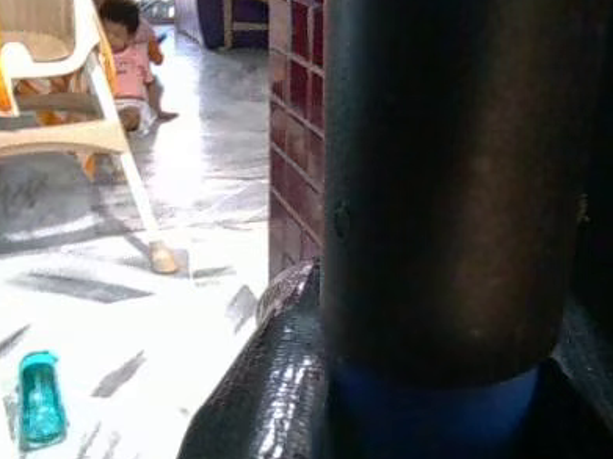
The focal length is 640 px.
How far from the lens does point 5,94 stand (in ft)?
4.836

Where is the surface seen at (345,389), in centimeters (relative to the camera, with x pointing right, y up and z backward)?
(0.4, -1.5, -6.2)

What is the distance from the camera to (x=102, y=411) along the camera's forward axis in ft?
3.970

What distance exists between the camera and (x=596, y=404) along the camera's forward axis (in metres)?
0.058

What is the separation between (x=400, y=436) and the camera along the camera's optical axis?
0.060 meters

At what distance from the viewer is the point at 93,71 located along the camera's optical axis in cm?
160.1

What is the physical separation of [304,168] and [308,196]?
0.026m

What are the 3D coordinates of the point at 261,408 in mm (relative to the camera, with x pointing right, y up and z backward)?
(-4, -17, -59)

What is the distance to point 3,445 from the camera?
1137 millimetres

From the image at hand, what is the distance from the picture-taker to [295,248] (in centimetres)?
64.6

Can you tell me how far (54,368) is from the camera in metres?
1.259

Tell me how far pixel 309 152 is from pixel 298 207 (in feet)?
0.217

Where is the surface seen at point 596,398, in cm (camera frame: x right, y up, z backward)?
(2.8, -1.6, -5.9)

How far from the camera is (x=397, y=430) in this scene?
5.9 centimetres

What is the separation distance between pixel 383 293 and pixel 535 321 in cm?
1.4
